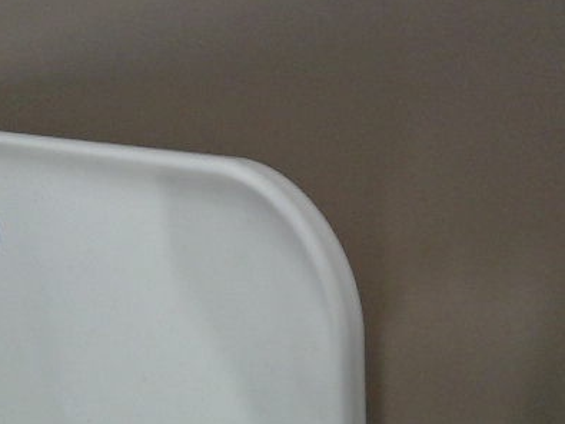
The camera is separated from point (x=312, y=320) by 187 millimetres.
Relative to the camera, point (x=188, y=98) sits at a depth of 264 millimetres.
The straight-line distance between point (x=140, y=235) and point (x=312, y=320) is 73 millimetres.
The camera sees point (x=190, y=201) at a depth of 209 millimetres.
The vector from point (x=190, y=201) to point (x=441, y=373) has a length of 107 millimetres.
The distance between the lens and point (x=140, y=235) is 227 millimetres.
